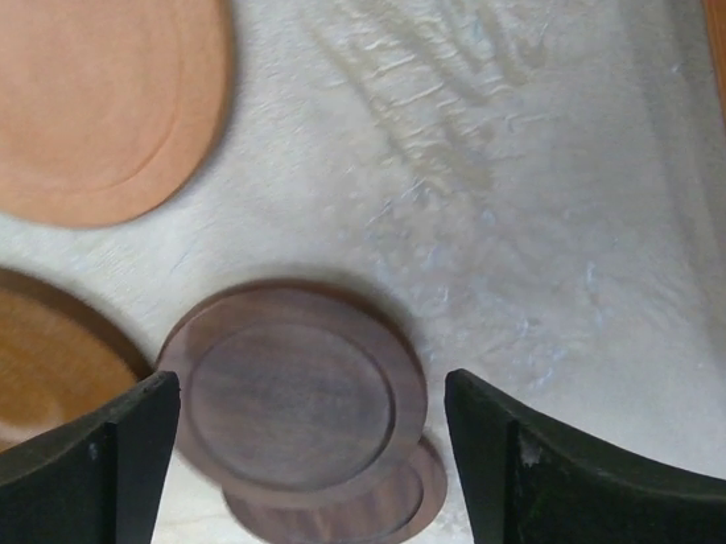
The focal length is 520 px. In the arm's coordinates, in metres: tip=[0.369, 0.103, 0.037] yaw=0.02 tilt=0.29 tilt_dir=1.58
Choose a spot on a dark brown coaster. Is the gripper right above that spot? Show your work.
Dark brown coaster: at (304, 388)
Where the gripper would land: (311, 347)
Offset right in the picture ≈ -0.002 m
Offset up in the picture ≈ -0.017 m
Picture right, in the arm's axes = (cos(yaw), sin(yaw)) = (cos(0.02), sin(0.02)) = (1.000, 0.020)
Picture up, in the arm's axes = (-sin(yaw), cos(yaw)) = (-0.020, 1.000)
Move = offset right × picture right + offset up × picture up = -0.002 × (1.000, 0.020) + (-0.017) × (-0.020, 1.000) = (-0.002, -0.017) m
Goal = tip + move = (0.369, 0.103) + (-0.002, -0.017) = (0.367, 0.086) m
Length of the move = √((-0.002)² + (-0.017)²) = 0.017 m
Lined up (within 0.02 m)? 0.017 < 0.02, so yes
